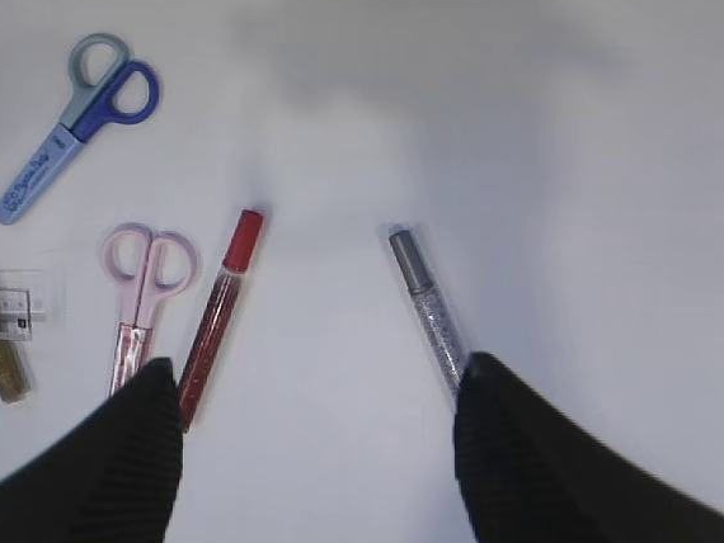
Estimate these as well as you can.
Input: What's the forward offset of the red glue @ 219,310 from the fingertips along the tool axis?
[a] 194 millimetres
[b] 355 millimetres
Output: [a] 194 millimetres
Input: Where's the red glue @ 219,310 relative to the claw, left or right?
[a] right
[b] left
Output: [b] left
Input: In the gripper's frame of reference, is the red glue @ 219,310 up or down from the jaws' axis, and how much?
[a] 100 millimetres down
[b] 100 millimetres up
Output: [a] 100 millimetres down
